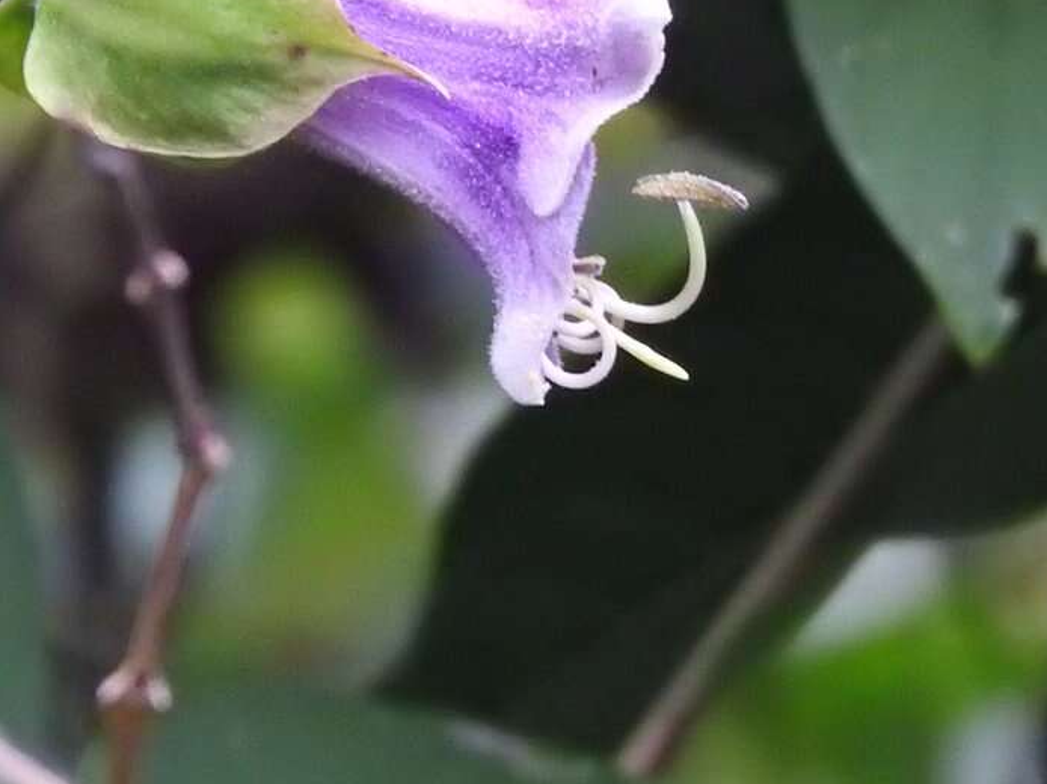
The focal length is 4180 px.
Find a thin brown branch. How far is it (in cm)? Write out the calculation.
Location: (789, 551)
Edges: (631, 772), (945, 329)
Apparent size = √((945 - 631)² + (772 - 329)²) = 543 px
Real size ≈ 5.2 cm
Distance = focal length · real size / apparent size = 4180 · 5.2 / 543 = 40.0 cm
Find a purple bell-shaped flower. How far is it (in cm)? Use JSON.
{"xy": [519, 68], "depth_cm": 24.5}
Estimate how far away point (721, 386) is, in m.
0.42
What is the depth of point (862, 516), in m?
0.41
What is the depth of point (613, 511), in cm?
42.2
